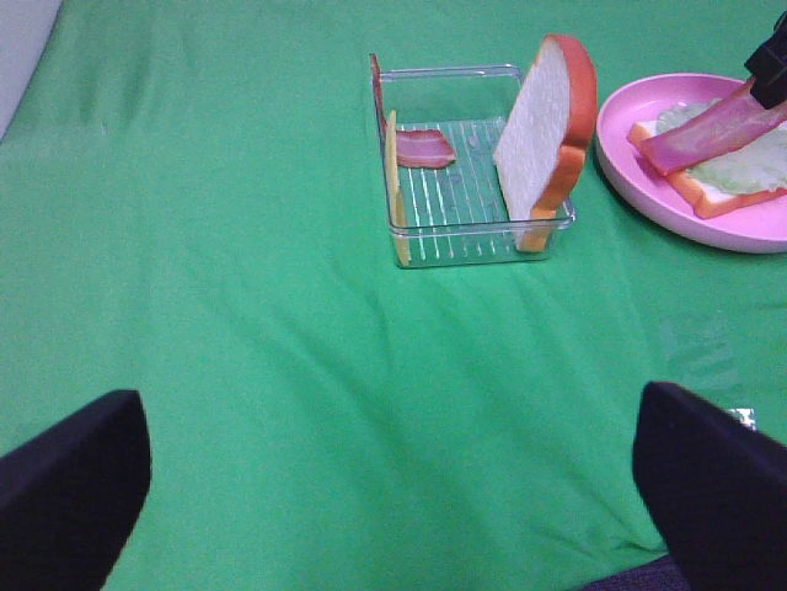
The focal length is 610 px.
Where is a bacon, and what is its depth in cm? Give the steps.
Position in the image: (733, 122)
Edge pixels: (705, 112), (728, 151)
Apparent size = sqrt((728 - 705)**2 + (151 - 112)**2) = 45 px
Physical size ~ 3.6 cm
Distance = focal length * physical size / apparent size = 610 * 3.6 / 45 = 48.8 cm
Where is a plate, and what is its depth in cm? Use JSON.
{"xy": [755, 228], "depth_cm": 48.1}
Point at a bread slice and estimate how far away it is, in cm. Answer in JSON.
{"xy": [550, 126], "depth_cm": 41.3}
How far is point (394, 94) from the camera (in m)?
0.553
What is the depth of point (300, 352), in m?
0.412
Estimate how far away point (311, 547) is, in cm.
33.7
